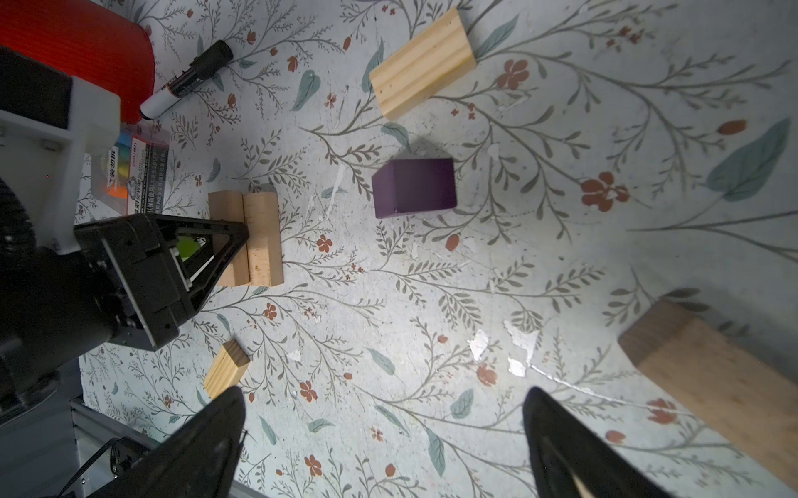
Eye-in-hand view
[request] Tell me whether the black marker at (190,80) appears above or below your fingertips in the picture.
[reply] above
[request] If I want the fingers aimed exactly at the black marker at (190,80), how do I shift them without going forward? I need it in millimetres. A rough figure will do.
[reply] left by 181, up by 98
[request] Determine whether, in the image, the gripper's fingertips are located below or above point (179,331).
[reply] below
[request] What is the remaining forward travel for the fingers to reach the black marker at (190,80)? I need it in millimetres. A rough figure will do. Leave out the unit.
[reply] 244
